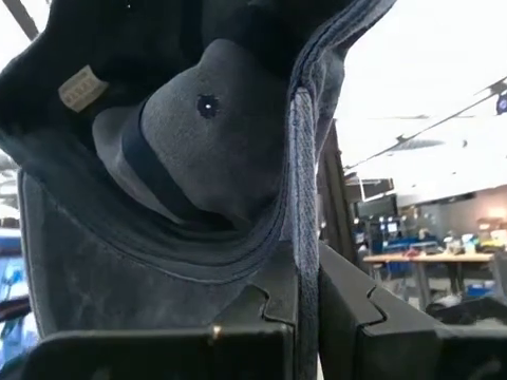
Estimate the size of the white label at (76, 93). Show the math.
Real span ≈ 2.2 cm
Edges: (64, 104), (97, 77)
Span in the image = √((97 - 64)² + (104 - 77)²) = 43 px
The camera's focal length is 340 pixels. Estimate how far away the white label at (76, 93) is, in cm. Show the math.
Distance from the camera = focal length · real span / span in the image = 340 · 2.2 / 43 = 17.4 cm
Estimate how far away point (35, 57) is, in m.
0.16
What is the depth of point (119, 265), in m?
0.16
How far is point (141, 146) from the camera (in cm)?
15.5
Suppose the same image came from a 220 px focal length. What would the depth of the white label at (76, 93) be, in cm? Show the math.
Distance from the camera = focal length · real span / span in the image = 220 · 2.2 / 43 = 11.3 cm
